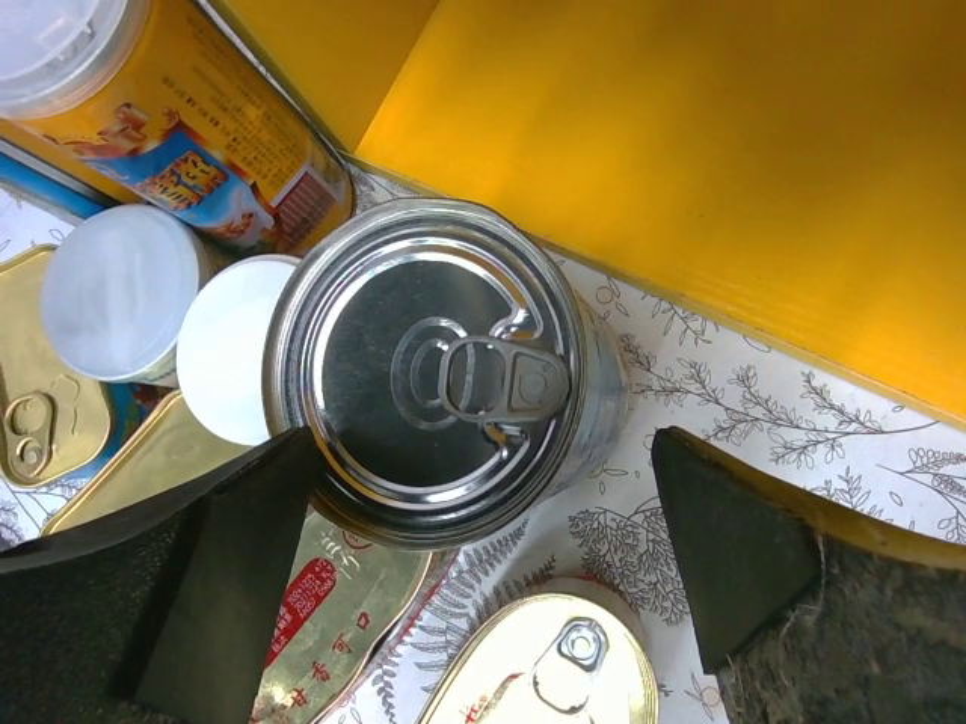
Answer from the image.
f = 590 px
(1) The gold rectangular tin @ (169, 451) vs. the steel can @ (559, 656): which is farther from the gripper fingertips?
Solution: gold rectangular tin
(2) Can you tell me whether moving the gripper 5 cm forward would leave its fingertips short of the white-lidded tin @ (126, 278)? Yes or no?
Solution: Yes
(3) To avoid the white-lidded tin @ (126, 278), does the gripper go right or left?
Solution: right
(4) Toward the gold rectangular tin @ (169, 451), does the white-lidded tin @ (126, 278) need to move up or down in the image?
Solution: down
